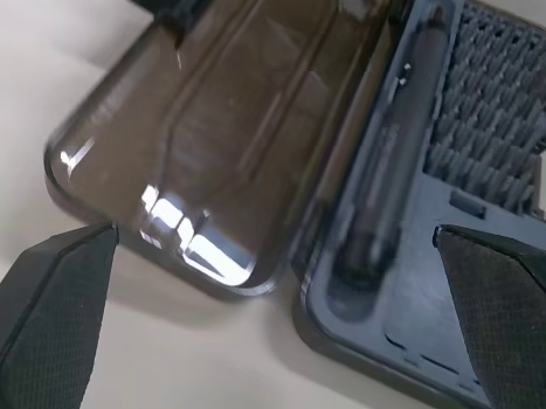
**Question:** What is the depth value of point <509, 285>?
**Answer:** 0.078 m.

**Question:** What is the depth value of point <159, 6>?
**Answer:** 0.175 m.

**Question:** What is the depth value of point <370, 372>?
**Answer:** 0.148 m.

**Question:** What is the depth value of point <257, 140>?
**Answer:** 0.180 m.

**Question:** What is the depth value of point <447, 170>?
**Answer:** 0.189 m.

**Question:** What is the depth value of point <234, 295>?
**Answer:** 0.151 m.

